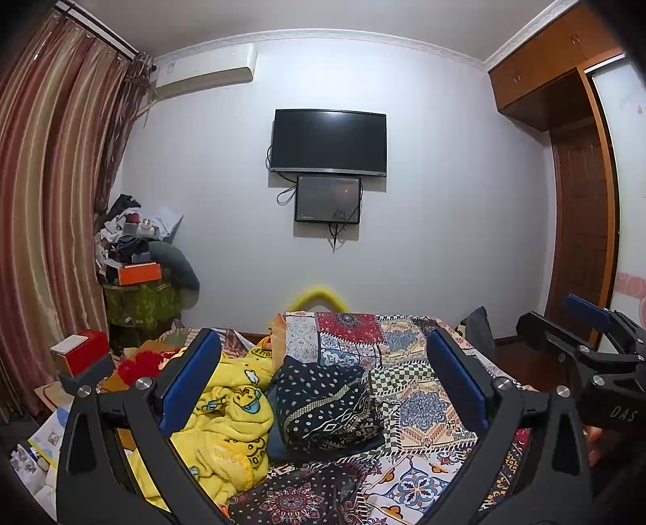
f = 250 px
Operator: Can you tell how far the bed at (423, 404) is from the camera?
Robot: around 18.4 inches
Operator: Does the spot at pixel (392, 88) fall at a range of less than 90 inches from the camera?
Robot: yes
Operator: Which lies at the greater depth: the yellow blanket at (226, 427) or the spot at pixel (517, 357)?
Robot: the spot at pixel (517, 357)
